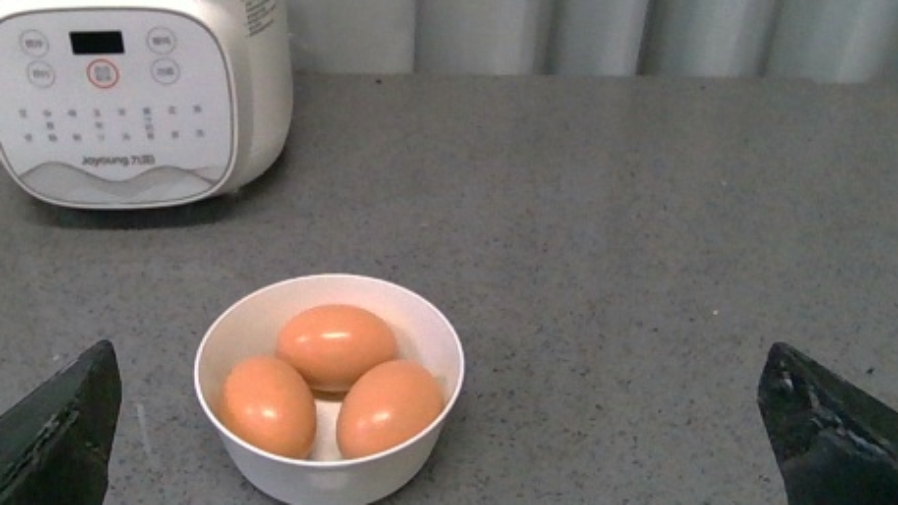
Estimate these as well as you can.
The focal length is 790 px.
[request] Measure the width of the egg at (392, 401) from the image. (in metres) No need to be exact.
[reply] 0.03 m
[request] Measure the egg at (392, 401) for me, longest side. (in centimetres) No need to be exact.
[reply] 5 cm
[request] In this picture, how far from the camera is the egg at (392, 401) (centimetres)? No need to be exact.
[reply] 33 cm
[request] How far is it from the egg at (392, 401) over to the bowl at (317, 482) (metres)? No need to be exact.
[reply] 0.04 m
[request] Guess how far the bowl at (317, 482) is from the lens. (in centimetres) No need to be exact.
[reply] 31 cm
